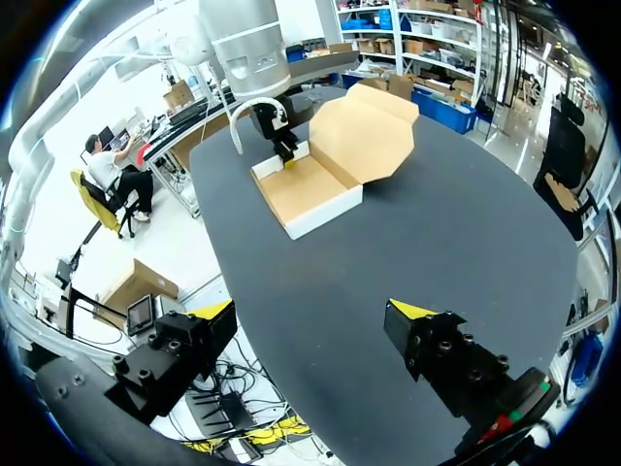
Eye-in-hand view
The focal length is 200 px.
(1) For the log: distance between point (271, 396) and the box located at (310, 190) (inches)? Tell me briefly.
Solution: Straight-line distance, point (271, 396) to the box located at (310, 190): 35.2 in.
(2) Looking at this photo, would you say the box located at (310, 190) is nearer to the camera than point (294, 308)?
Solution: No
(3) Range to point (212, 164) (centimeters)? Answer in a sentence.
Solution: Point (212, 164) has a depth from the camera of 54.2 cm.
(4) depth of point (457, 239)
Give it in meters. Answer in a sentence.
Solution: In this image, the depth of point (457, 239) is roughly 0.275 m.
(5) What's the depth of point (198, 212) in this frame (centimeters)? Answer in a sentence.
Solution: In camera coordinates, point (198, 212) has a depth of 155.6 cm.
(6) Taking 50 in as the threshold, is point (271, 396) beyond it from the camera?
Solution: No
